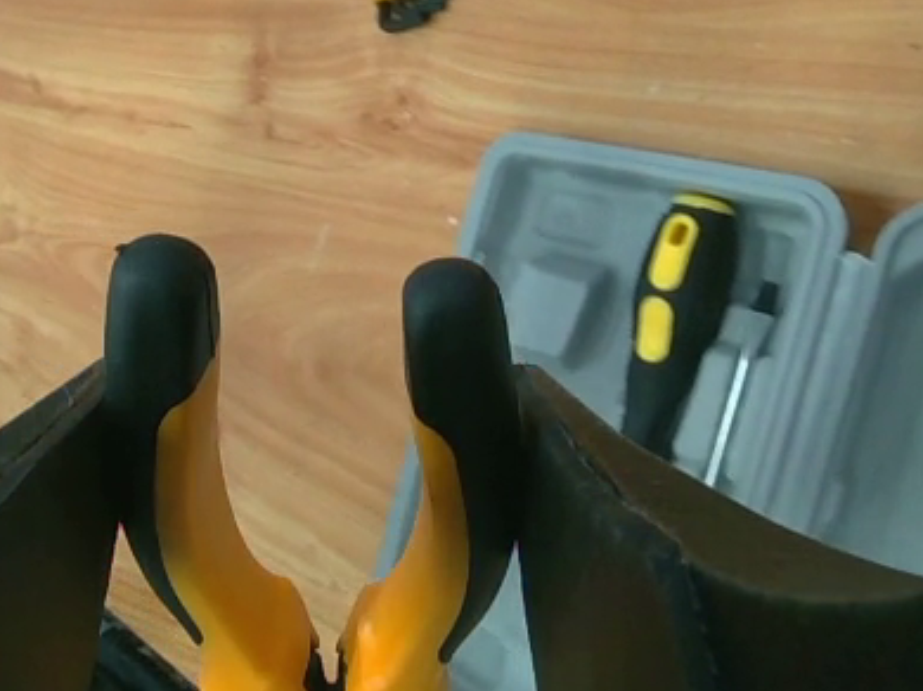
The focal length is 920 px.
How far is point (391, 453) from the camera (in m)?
0.362
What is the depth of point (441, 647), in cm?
14.6
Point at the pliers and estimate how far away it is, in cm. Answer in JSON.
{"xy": [249, 623], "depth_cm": 14.7}
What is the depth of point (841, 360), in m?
0.239
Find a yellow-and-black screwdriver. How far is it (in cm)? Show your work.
Position in the image: (685, 280)
Edge pixels: (635, 307), (715, 336)
Size in pixels = sqrt((715 - 635)^2 + (336 - 307)^2) = 85 px
Physical size: about 2.4 cm
Distance = focal length * physical size / size in pixels = 920 * 2.4 / 85 = 26.0 cm
